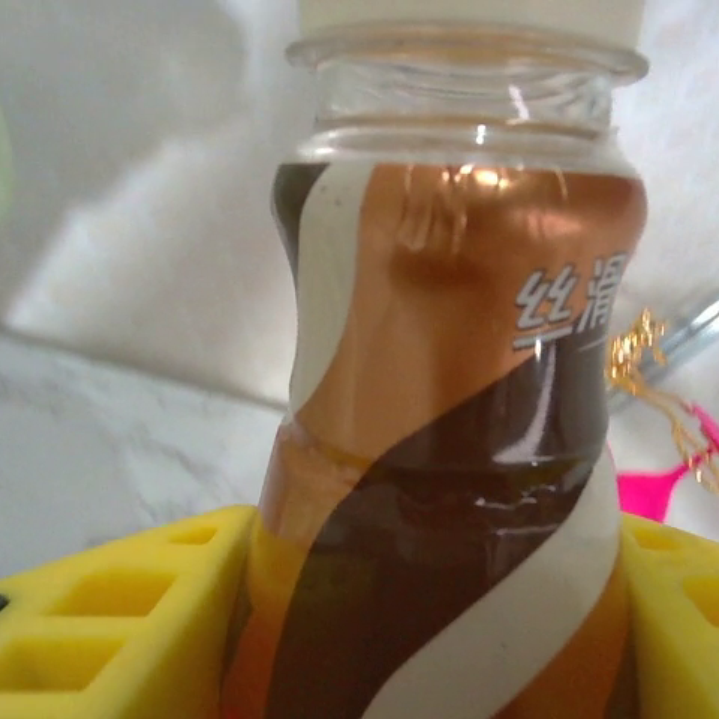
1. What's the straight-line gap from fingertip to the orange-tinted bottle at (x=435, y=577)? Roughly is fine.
32 mm
